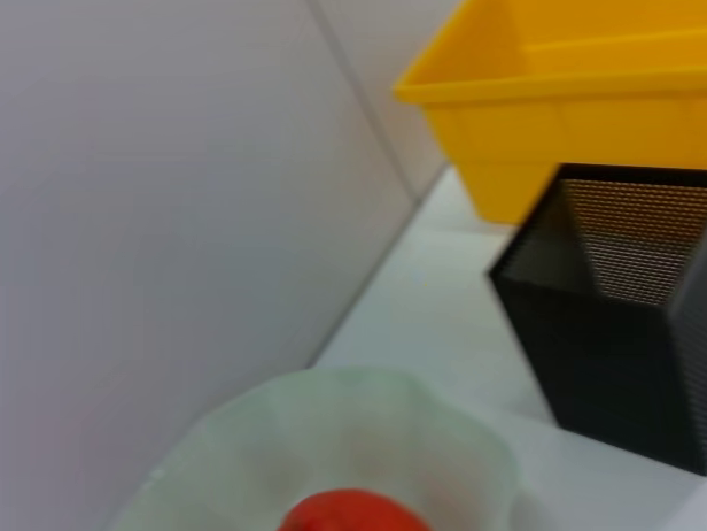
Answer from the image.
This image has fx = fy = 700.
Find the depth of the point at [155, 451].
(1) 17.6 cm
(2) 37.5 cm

2

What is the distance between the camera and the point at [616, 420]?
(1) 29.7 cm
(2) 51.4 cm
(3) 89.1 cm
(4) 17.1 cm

1

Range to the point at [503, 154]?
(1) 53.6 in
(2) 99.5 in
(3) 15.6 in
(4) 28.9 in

3

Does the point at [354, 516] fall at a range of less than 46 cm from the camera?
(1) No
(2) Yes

2

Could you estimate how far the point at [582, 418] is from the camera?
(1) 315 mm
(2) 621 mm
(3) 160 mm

1

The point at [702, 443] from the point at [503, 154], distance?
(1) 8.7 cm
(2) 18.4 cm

2

